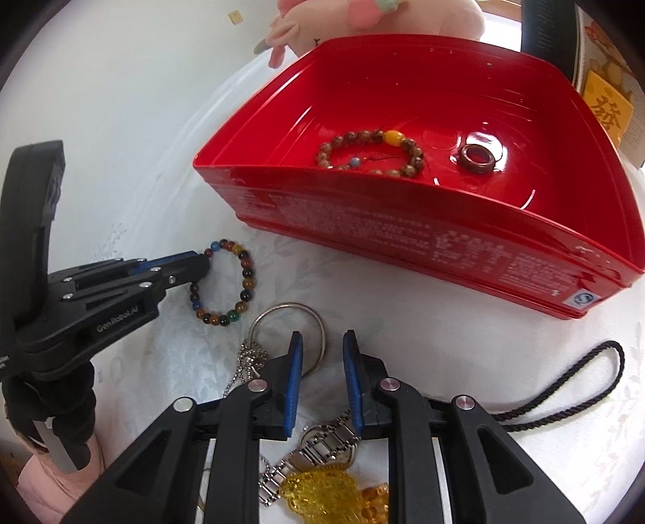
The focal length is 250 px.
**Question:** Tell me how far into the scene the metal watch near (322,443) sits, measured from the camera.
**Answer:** 0.103 metres

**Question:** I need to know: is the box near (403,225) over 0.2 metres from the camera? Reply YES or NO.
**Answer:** NO

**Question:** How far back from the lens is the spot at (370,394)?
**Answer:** 0.076 metres

